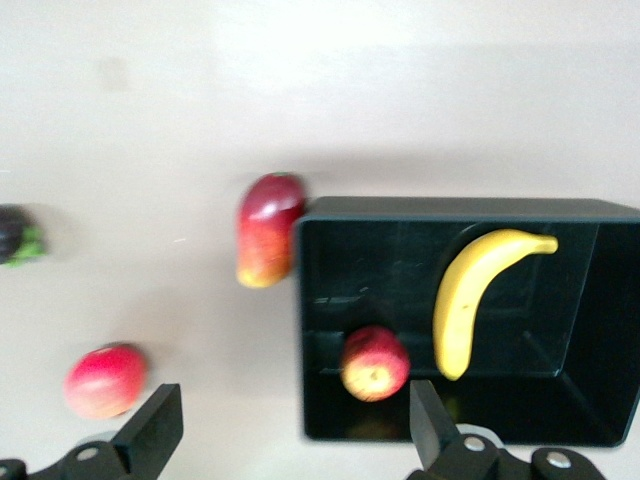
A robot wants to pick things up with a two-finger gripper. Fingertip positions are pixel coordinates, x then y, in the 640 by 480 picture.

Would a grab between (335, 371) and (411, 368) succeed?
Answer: Yes

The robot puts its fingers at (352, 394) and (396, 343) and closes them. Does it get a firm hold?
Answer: No

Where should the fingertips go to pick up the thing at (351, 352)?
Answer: [[338, 370], [412, 358]]

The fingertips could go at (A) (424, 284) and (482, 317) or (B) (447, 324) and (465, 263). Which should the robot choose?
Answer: A

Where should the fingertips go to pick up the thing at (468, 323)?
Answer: [[427, 278], [485, 302]]

